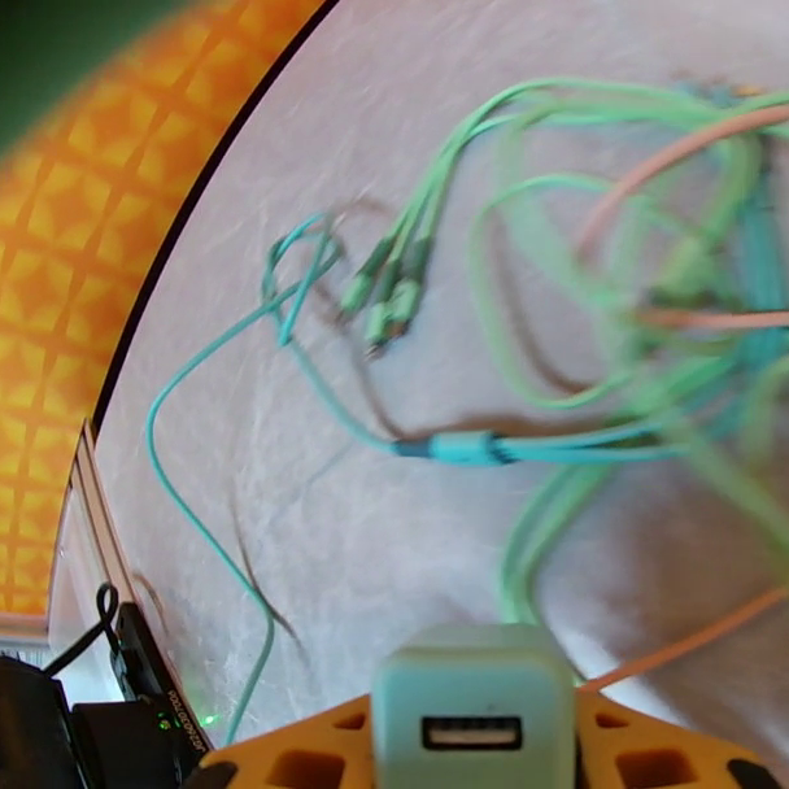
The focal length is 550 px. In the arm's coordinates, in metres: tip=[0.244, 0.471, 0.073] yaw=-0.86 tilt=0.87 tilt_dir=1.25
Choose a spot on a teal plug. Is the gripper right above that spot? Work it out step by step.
Teal plug: pixel (470, 700)
Where the gripper would land: (600, 646)
Gap right in the picture ≈ 0.015 m, after correcting for the viewing angle (in raw pixels, the point is left of the landing spot)
Gap up in the picture ≈ 0.008 m, after correcting for the viewing angle (in raw pixels, the point is below the landing spot)
Picture right, in the arm's axes = (cos(yaw), sin(yaw)) = (cos(-0.86), sin(-0.86)) = (0.652, -0.758)
Picture up, in the arm's axes = (-sin(yaw), cos(yaw)) = (0.758, 0.652)
Move = gap right · picture right + gap up · picture up = 0.015 · (0.652, -0.758) + 0.008 · (0.758, 0.652) = (0.016, -0.006) m
New position = tip + move = (0.244, 0.471) + (0.016, -0.006) = (0.260, 0.465) m
Distance to move = √(0.016² + (-0.006)²) = 0.017 m
Lined up (within 0.02 m)? 0.017 < 0.02, so yes
